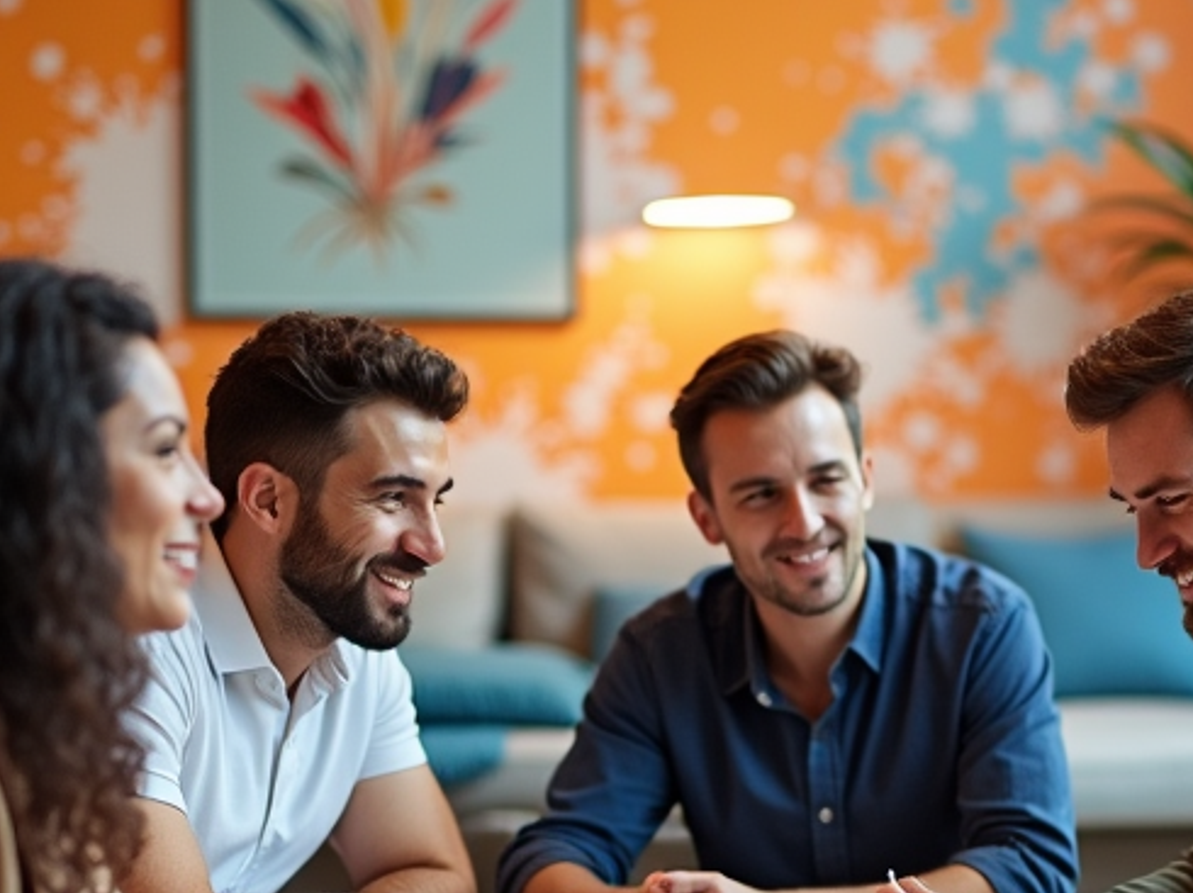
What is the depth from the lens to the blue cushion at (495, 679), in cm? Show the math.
Edges: (410, 679), (592, 679)
True span parallel to the image plane ≈ 35.1 cm
Apparent span = 592 − 410 = 182 px
Focal length ≈ 2410 px
Distance = focal length × true span ÷ apparent span = 2410 × 35.1 ÷ 182 = 464.8 cm
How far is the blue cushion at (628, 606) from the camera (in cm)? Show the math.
Edges: (591, 660), (665, 589)
True span parallel to the image plane ≈ 21.6 cm
Apparent span = √((665 − 591)² + (660 − 589)²) = 103 px
Distance = focal length × true span ÷ apparent span = 2410 × 21.6 ÷ 103 = 505.4 cm
